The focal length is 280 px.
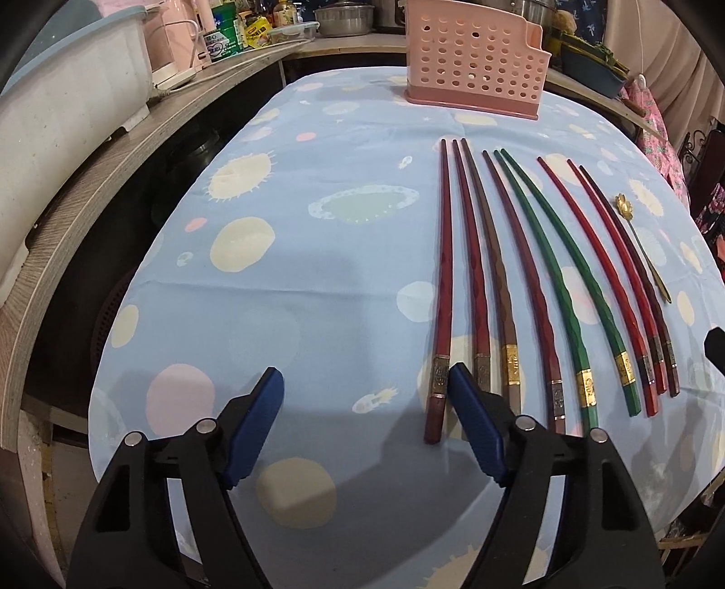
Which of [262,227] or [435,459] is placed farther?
[262,227]

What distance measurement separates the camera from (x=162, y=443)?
6.2cm

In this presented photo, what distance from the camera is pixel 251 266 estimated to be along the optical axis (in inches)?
6.24

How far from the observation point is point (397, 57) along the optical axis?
1.457 feet

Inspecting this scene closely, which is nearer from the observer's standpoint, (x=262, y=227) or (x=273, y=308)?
(x=273, y=308)

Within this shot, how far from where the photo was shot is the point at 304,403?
11.6 centimetres

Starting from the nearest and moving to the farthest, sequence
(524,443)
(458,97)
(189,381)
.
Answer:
(524,443) < (189,381) < (458,97)

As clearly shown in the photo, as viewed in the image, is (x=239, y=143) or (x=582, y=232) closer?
(x=582, y=232)

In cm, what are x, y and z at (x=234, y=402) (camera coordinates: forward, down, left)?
(8.5, 3.8, 4.5)

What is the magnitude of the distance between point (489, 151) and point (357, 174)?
127mm

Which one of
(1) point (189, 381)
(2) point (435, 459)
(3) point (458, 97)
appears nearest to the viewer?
(2) point (435, 459)

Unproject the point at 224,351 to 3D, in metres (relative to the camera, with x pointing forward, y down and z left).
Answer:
(0.131, 0.030, 0.073)

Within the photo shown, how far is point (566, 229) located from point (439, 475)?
176 mm

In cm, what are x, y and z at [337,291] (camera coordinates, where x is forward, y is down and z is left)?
(14.6, -0.1, 1.4)

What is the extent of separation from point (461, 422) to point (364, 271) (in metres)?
0.092

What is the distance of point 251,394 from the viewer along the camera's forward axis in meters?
0.090

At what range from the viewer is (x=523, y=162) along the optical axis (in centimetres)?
20.4

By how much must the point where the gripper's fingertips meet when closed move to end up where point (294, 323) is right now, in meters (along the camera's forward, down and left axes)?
(0.007, -0.020, 0.034)

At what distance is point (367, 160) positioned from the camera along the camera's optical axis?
20.9 cm

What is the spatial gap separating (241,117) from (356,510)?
2.131ft

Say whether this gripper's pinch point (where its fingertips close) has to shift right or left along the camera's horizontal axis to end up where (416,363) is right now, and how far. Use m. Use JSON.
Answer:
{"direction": "right", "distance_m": 0.025}

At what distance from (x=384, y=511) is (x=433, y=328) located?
3.47 inches

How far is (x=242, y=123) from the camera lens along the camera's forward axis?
48.0 cm

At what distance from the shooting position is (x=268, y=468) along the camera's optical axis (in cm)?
10.0

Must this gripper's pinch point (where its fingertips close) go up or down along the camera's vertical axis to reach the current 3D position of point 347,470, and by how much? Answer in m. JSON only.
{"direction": "down", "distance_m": 0.039}

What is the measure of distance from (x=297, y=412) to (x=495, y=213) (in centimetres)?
17.1

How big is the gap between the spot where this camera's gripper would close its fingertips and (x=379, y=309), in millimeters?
29
